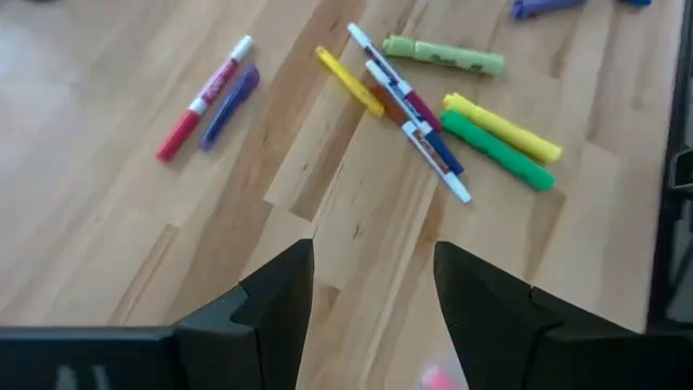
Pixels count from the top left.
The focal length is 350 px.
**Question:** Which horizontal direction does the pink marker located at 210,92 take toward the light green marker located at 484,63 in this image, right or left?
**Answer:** Right.

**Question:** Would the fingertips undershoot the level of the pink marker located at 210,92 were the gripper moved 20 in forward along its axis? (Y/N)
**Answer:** N.

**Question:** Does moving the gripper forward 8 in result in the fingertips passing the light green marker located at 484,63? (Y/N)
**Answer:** N.

